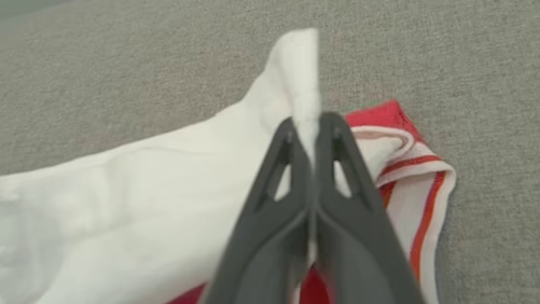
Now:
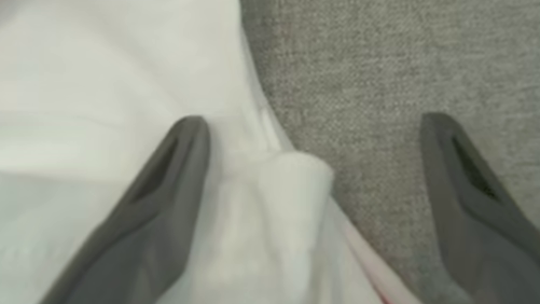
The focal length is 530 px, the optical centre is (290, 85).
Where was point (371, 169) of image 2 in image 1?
out of view
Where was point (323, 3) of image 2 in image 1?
[491, 299]
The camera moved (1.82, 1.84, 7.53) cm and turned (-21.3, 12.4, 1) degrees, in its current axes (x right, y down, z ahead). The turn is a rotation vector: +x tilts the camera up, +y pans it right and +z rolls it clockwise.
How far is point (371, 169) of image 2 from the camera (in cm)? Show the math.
Match in image 1: out of view, so can't triangulate
Estimated depth ≈ 10.7 cm
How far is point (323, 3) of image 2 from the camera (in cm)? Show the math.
Match in image 1: (491, 299)
Lens distortion: small
Without the rotation = (491, 299) rotated by (21.3, -12.4, -1) degrees = (359, 83)
Parallax in y = 83 − 3 = 80 px
Pixels from centre = 83 − 85 = -2 px
Depth = (focal length × move down − pixels from centre × move ahead) ÷ parallax = (530 × 1.84 − (-2) × 7.53) ÷ 80 = (975.2 − (-15.06)) ÷ 80 = 990.26 ÷ 80 = 12.4 cm
